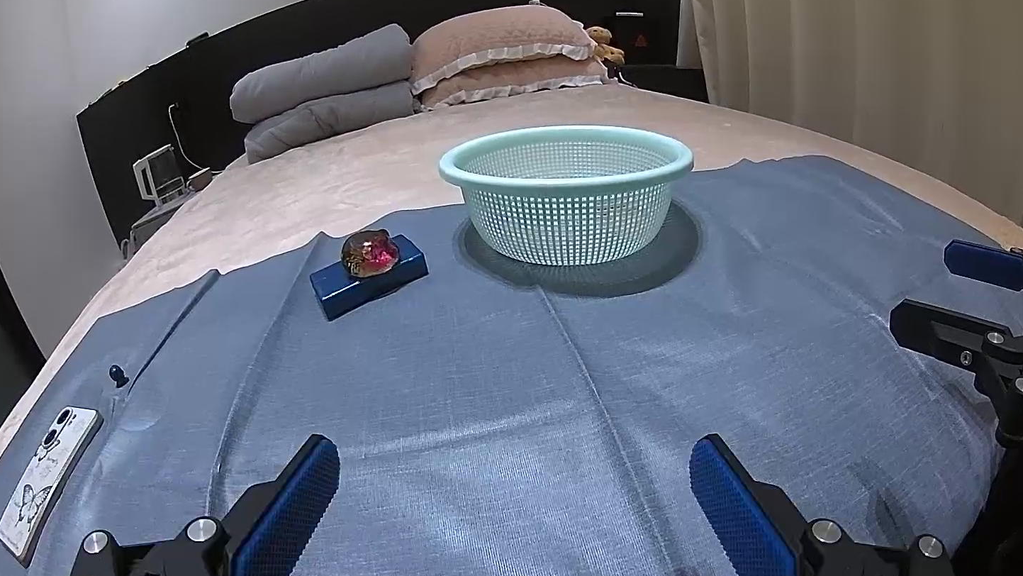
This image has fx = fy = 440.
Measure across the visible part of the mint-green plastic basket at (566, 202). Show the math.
Physical size ≈ 15.3 cm
Edge pixels: (463, 196), (671, 196)
Apparent size = 671 - 463 = 208 px
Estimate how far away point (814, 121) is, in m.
1.102
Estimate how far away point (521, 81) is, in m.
1.357
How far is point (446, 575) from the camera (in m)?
0.150
